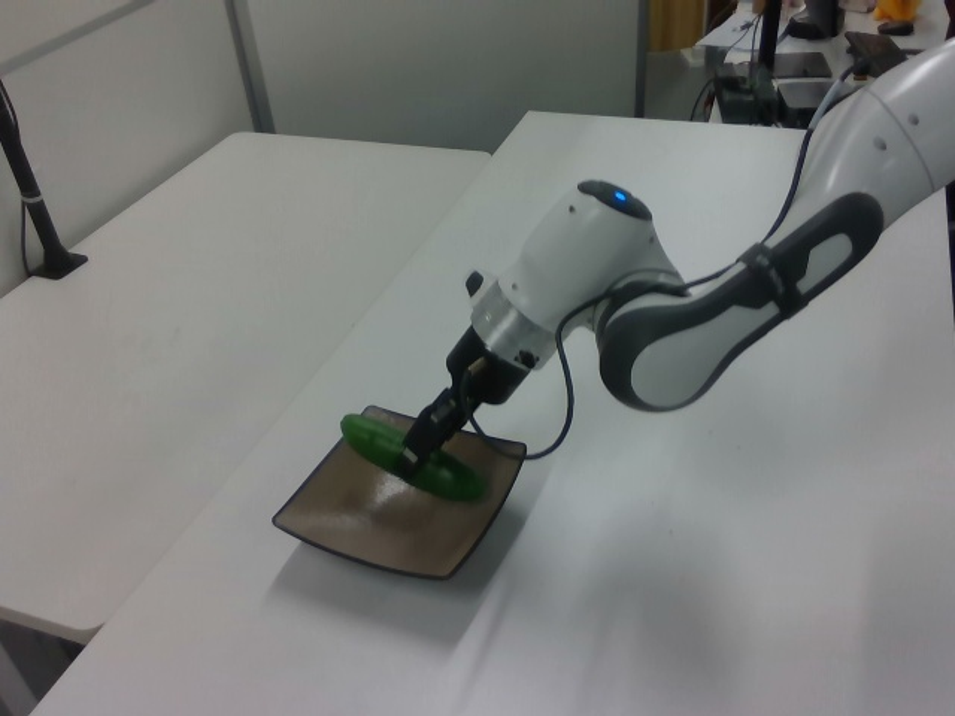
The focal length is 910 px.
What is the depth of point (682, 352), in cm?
74.7
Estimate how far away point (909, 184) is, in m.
0.748
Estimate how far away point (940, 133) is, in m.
0.731
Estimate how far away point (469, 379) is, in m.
0.864
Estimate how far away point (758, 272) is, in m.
0.736
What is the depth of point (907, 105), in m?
0.737
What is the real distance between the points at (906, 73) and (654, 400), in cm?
33.9
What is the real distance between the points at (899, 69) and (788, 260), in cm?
19.5
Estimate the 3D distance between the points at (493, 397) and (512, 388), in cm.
2.1
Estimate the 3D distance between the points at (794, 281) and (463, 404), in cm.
32.2
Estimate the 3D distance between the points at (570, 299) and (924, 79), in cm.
33.6
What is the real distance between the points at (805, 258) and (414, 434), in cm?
38.7
